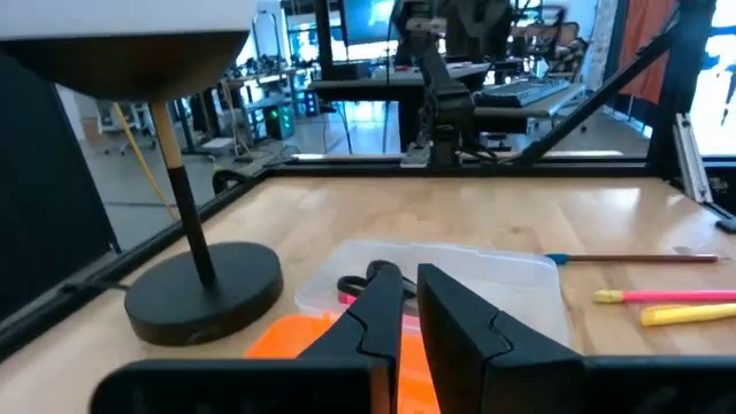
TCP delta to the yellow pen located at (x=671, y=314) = right 24.1cm / down 13.2cm / forward 16.6cm
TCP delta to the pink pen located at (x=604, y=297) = right 20.5cm / down 13.6cm / forward 19.8cm
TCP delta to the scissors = left 3.1cm / down 14.2cm / forward 23.2cm
